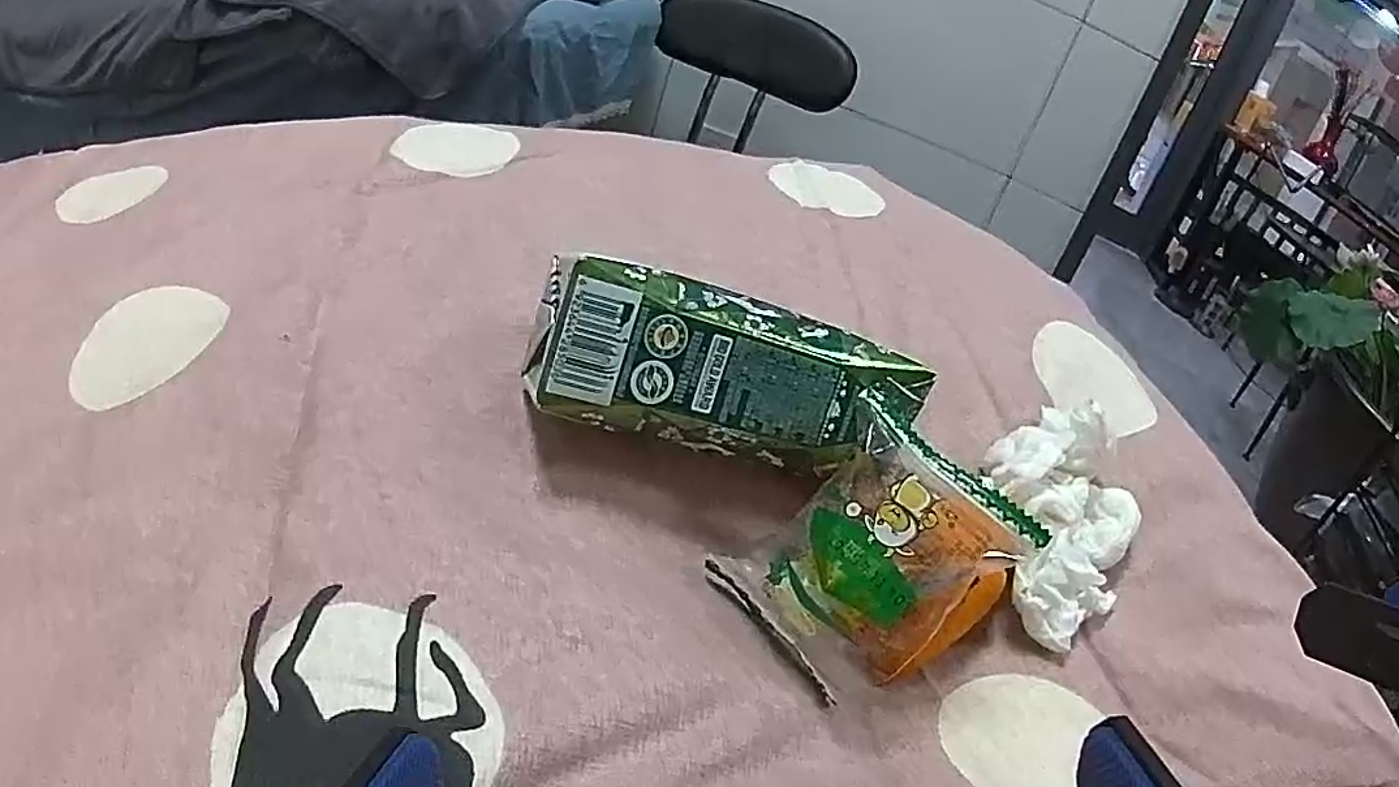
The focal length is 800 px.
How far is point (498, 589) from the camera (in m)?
0.196
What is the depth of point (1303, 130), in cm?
338.4
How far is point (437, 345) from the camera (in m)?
0.257
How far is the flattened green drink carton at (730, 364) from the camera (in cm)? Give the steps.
Real size ≈ 4.7 cm
Edge pixels: (706, 450), (750, 297)
Size in pixels = √((750 − 706)² + (450 − 297)²) = 159 px
Distance from the camera = focal length × real size ÷ size in pixels = 800 × 4.7 ÷ 159 = 23.6 cm
